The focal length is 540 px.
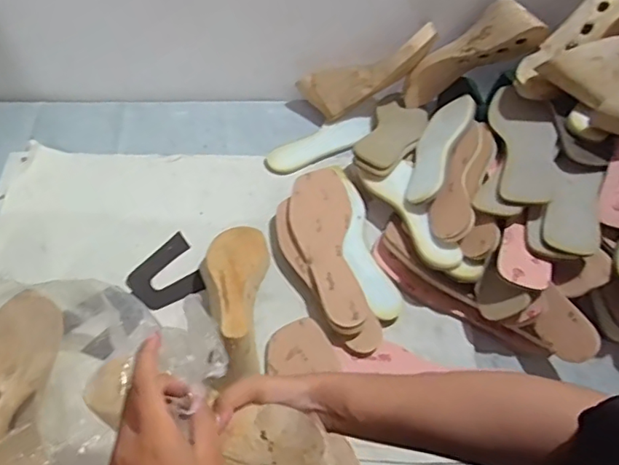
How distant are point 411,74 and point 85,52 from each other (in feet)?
1.768

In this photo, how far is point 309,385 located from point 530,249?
352mm

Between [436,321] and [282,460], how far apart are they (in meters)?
0.364

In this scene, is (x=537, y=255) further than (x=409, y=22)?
No

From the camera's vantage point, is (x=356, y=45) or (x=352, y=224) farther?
(x=356, y=45)

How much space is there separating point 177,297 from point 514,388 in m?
0.426

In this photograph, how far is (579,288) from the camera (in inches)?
26.85

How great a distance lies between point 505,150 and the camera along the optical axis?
2.526 feet

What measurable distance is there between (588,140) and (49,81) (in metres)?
0.807

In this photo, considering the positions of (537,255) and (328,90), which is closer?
(537,255)

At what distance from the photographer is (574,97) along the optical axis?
741 mm

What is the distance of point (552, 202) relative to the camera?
700 millimetres

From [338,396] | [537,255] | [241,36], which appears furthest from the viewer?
[241,36]

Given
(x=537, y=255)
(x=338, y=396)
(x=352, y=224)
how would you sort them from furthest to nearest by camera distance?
(x=352, y=224)
(x=537, y=255)
(x=338, y=396)

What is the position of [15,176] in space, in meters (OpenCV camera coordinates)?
(-0.438, -0.083, 0.759)

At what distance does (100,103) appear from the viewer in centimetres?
89.7

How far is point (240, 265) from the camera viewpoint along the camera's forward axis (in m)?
0.673

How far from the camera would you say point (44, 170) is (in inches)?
30.47

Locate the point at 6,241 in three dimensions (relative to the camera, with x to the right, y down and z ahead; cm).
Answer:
(-40.9, 1.3, 69.0)

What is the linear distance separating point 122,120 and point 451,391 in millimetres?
679

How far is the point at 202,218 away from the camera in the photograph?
782mm

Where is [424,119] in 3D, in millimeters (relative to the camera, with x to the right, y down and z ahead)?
(188, -189, 937)

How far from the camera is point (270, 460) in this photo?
41.2 centimetres
